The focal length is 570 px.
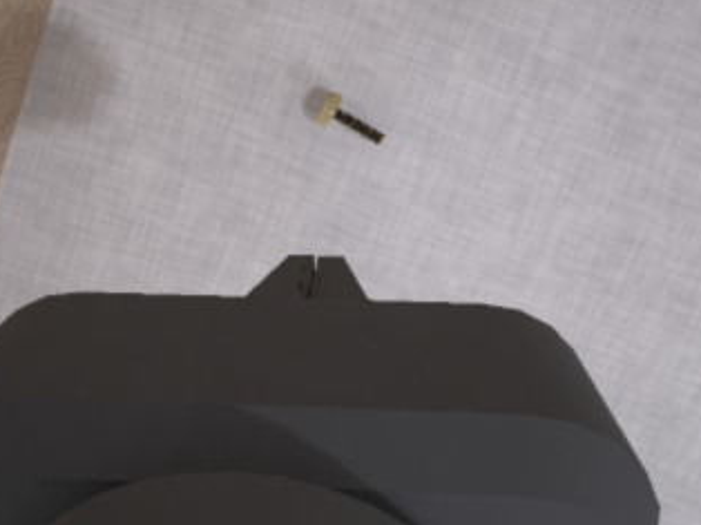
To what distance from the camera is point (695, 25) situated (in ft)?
1.07

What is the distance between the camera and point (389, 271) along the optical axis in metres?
0.34

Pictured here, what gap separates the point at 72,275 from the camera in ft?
1.07

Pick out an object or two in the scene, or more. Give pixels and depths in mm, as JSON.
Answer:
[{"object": "bolt", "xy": [347, 119], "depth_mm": 310}]

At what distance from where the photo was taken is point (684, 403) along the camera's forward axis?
1.204 feet

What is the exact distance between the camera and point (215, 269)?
33.2 cm

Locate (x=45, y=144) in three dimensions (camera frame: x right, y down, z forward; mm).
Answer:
(-169, -66, 313)

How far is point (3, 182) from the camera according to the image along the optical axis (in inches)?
12.43

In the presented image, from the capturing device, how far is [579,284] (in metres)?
0.35

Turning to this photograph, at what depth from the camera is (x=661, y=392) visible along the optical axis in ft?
1.20
